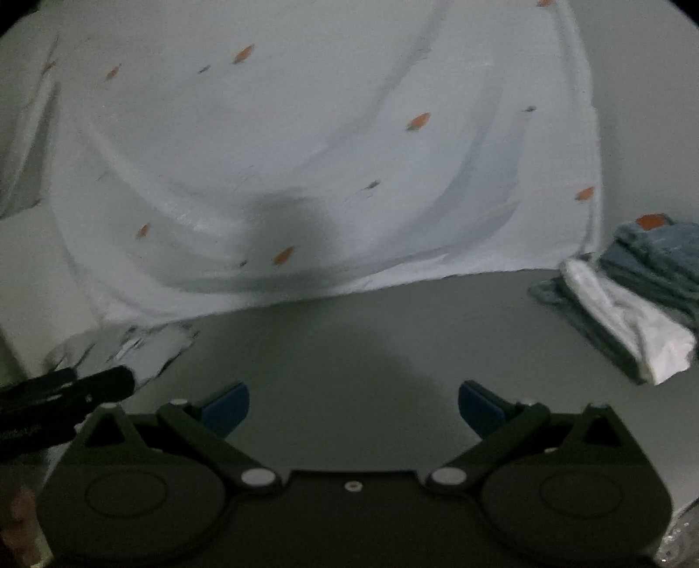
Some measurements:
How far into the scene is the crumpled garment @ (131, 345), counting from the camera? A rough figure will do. Maybe 79 centimeters.
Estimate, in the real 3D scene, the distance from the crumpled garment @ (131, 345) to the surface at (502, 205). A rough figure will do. About 108 centimeters, straight-line.
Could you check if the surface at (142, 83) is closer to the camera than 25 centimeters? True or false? false
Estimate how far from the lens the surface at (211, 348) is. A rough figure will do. 75 centimeters, roughly.
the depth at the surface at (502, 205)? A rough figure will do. 74 centimeters, roughly.
